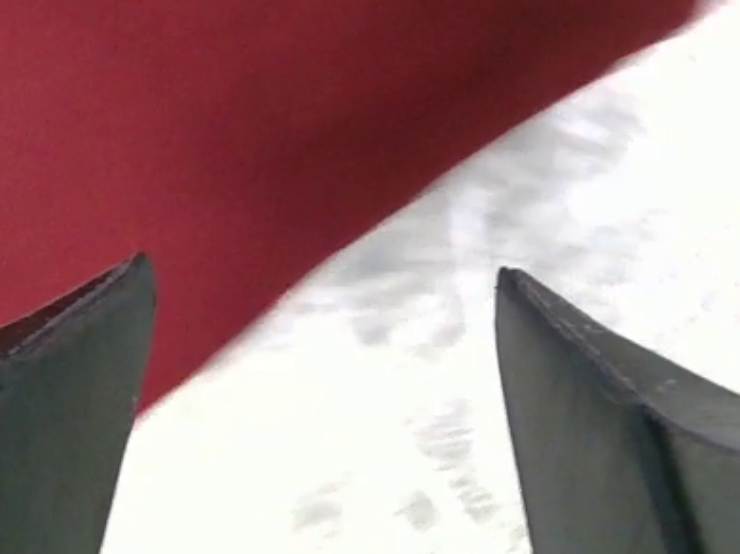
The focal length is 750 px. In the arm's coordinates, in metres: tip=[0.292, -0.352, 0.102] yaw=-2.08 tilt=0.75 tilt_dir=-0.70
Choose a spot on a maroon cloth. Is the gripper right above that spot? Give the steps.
Maroon cloth: pixel (92, 2)
Where the gripper would land: (288, 212)
Offset right in the picture ~ -0.055 m
Offset up in the picture ~ 0.062 m
Picture right, in the arm's axes = (cos(yaw), sin(yaw)) = (cos(-2.08), sin(-2.08)) = (-0.487, -0.873)
Picture up, in the arm's axes = (-sin(yaw), cos(yaw)) = (0.873, -0.487)
Move = offset right * picture right + offset up * picture up = -0.055 * (-0.487, -0.873) + 0.062 * (0.873, -0.487) = (0.081, 0.018) m
Goal = tip + move = (0.292, -0.352) + (0.081, 0.018) = (0.373, -0.334) m
Length of the move = sqrt(0.081**2 + 0.018**2) = 0.083 m
Lined up (within 0.02 m)? 0.083 >= 0.02, so no
